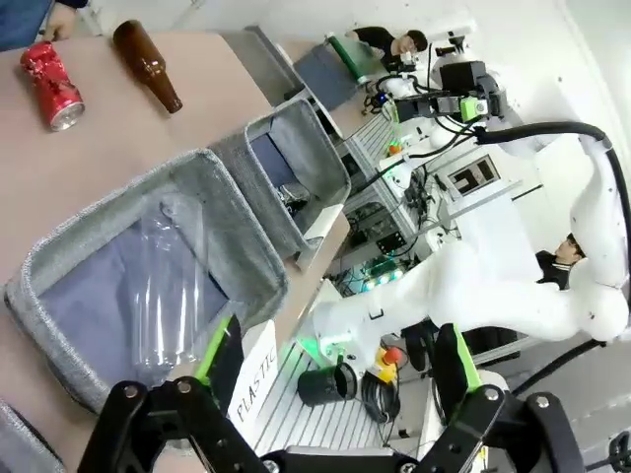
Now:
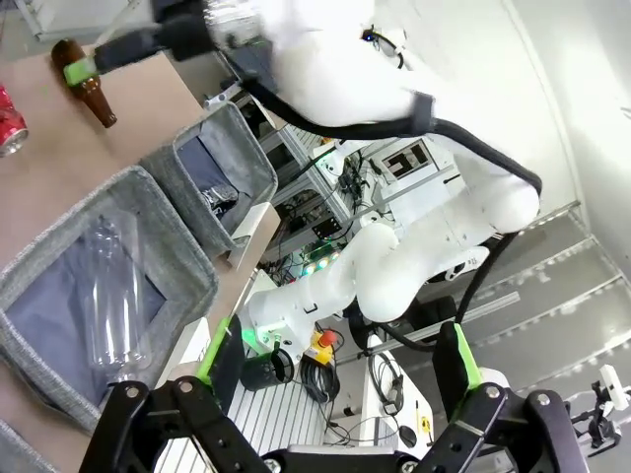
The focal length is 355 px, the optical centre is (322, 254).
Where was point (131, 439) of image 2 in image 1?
on the gripper
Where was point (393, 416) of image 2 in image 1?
hidden
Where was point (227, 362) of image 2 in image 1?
on the gripper
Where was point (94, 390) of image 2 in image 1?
hidden
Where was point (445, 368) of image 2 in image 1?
on the gripper
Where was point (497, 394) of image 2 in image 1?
on the gripper
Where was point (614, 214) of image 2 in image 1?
out of view
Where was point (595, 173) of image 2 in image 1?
out of view
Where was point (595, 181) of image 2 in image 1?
out of view
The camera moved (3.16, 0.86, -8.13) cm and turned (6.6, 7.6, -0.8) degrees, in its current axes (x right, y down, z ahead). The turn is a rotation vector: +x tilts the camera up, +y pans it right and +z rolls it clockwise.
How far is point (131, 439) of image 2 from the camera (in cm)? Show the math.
In image 1: it moves with the camera, so can't triangulate
Depth by eye ≈ 7.8 cm
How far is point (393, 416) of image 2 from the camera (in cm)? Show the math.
In image 1: hidden, so can't triangulate
Depth by eye ≈ 110.7 cm
